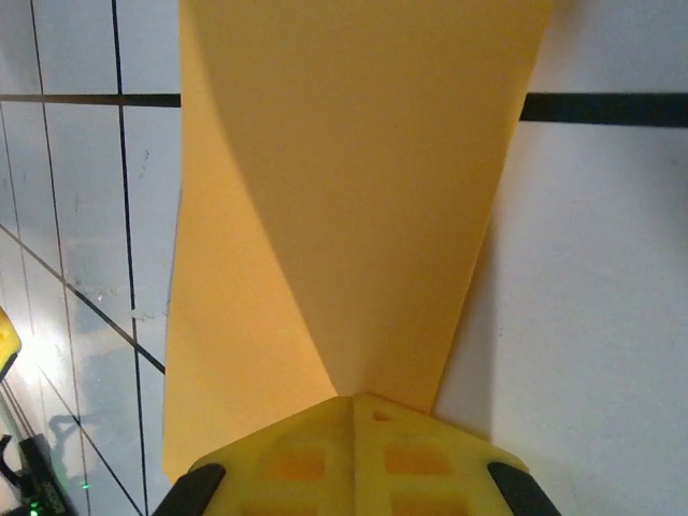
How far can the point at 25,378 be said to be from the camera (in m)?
0.39

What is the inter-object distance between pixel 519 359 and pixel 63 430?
354mm

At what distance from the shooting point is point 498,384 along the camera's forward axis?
0.235ft

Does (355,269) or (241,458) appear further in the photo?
(355,269)

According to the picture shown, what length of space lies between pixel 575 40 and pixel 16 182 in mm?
346

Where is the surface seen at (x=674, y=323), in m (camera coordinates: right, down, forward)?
(0.042, 0.008, 0.054)

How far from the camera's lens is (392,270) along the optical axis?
0.268ft

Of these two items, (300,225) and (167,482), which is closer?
(300,225)

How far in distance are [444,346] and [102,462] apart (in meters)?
0.26

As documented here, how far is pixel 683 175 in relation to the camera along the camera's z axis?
2.00 inches

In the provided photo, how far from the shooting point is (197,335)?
0.14m

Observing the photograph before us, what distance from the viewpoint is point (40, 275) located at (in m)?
0.28

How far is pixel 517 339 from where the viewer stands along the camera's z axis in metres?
0.07

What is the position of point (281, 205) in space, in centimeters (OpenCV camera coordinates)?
(-1.5, -1.3, 10.0)

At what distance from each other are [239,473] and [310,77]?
0.07 m

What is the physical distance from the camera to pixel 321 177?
90 mm

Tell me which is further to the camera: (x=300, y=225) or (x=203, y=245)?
(x=203, y=245)

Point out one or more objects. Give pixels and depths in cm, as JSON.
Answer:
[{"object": "sheet", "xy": [344, 194], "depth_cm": 8.6}]
